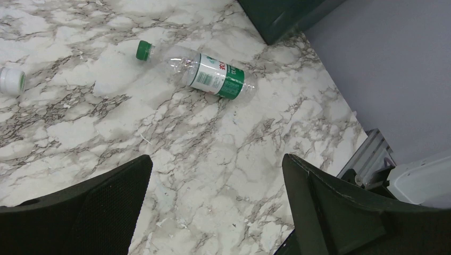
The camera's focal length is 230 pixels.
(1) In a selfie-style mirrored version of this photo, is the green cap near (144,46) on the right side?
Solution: yes
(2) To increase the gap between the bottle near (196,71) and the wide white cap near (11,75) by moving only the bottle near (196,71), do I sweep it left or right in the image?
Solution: right
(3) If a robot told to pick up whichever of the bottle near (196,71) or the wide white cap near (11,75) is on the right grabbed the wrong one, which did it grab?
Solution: the wide white cap
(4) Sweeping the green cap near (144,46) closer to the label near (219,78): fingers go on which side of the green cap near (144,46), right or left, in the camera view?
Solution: left
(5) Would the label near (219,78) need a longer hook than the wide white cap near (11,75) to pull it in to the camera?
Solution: yes
